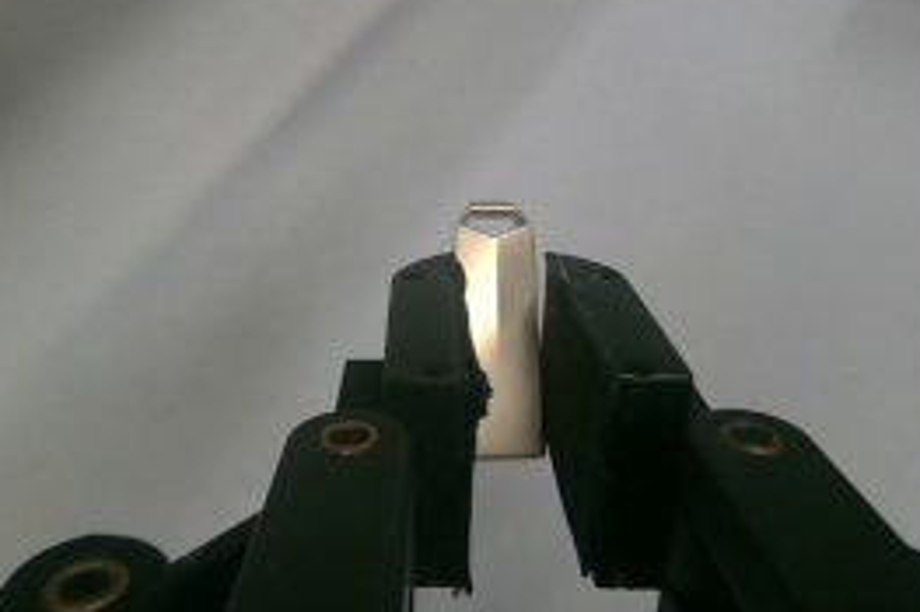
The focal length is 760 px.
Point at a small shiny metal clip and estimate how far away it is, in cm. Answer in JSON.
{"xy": [491, 239], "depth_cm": 9.7}
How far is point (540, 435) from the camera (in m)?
0.097
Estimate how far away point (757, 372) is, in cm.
17.5
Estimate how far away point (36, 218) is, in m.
0.153
